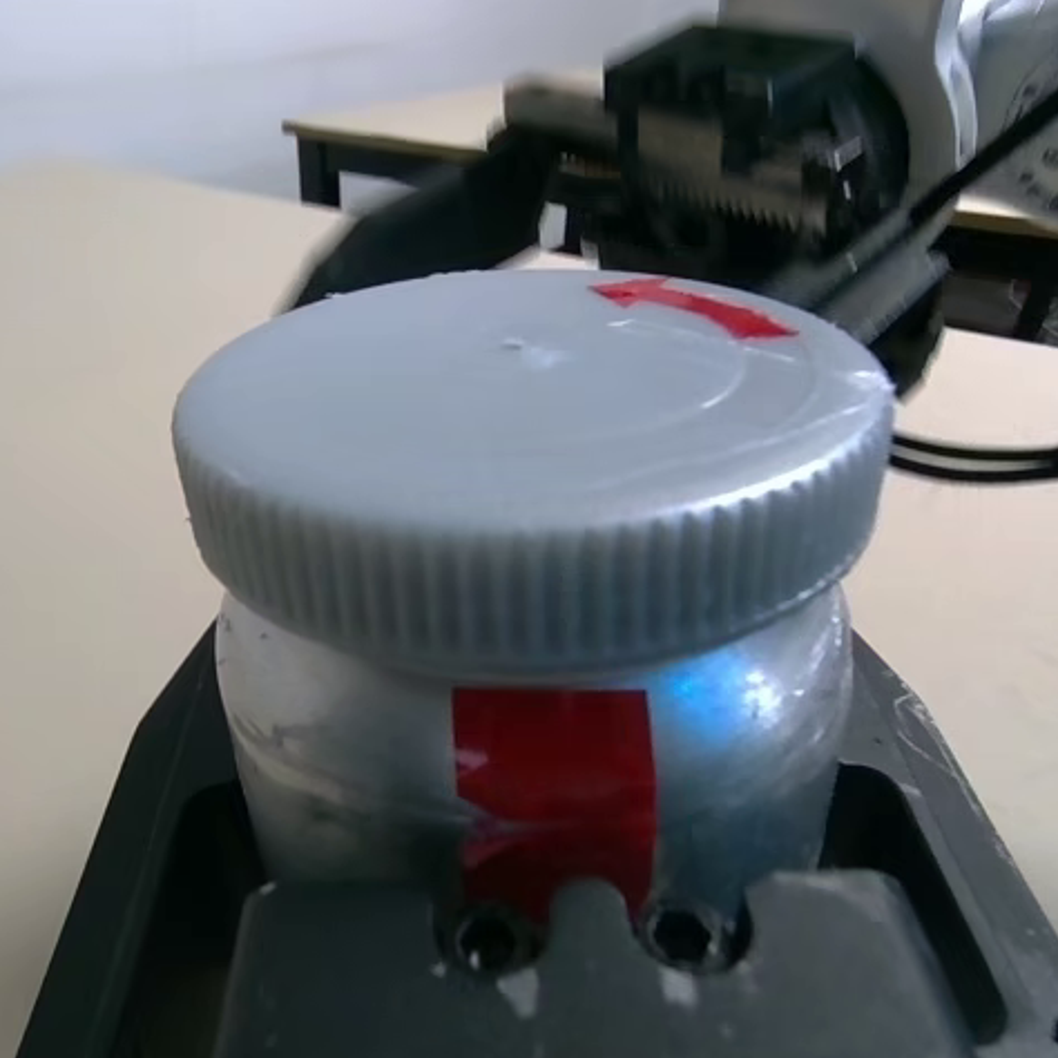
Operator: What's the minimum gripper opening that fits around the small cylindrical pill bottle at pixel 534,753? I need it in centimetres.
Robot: about 5.7 centimetres
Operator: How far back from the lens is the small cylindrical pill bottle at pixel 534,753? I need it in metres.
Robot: about 0.065 metres
